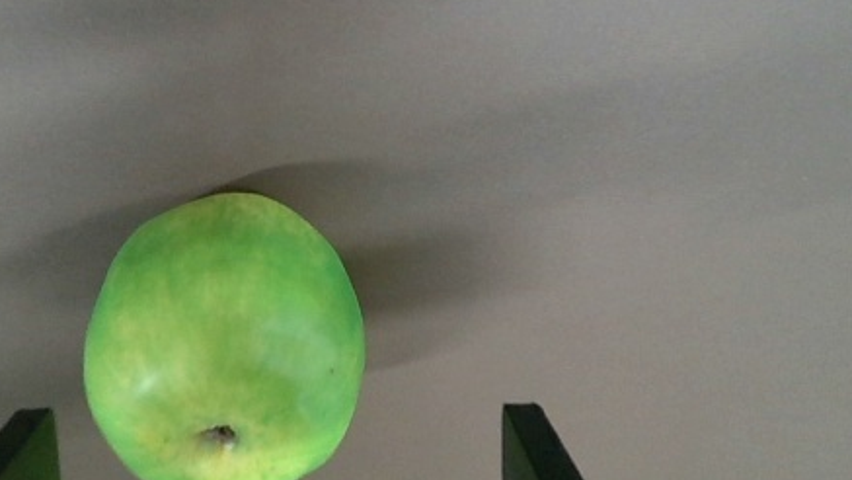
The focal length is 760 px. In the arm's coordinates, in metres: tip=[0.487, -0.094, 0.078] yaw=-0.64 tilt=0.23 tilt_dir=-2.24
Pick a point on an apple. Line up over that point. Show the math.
Apple: pixel (223, 348)
Where the gripper would land: (286, 349)
Error right in the image ≈ -0.015 m
Error up in the image ≈ 0.004 m
Image right, in the arm's axes = (cos(yaw), sin(yaw)) = (cos(-0.64), sin(-0.64)) = (0.802, -0.597)
Image up, in the arm's axes = (-sin(yaw), cos(yaw)) = (0.597, 0.802)
Move = error right · image right + error up · image up = -0.015 · (0.802, -0.597) + 0.004 · (0.597, 0.802) = (-0.010, 0.012) m
Goal = tip + move = (0.487, -0.094) + (-0.010, 0.012) = (0.477, -0.082) m
Length of the move = √((-0.010)² + 0.012²) = 0.016 m
Lined up to begin with (within 0.02 m)? 0.016 < 0.02, so yes
